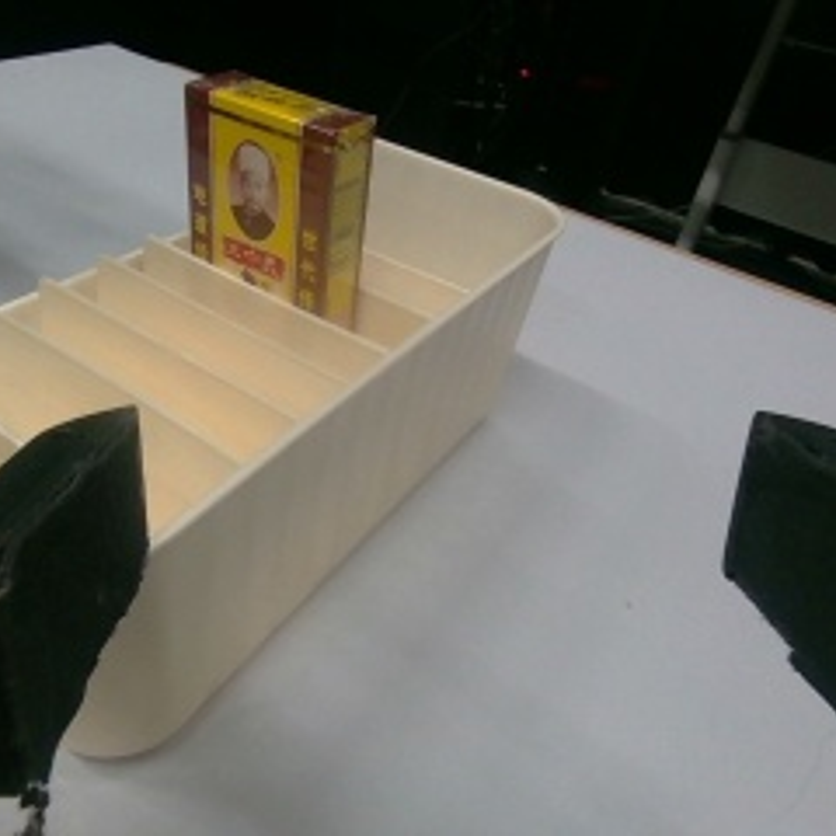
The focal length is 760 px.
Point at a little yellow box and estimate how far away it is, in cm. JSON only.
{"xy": [276, 144], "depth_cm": 24.3}
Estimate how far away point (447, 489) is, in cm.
29.3
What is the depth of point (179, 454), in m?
0.22
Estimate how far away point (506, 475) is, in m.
0.30
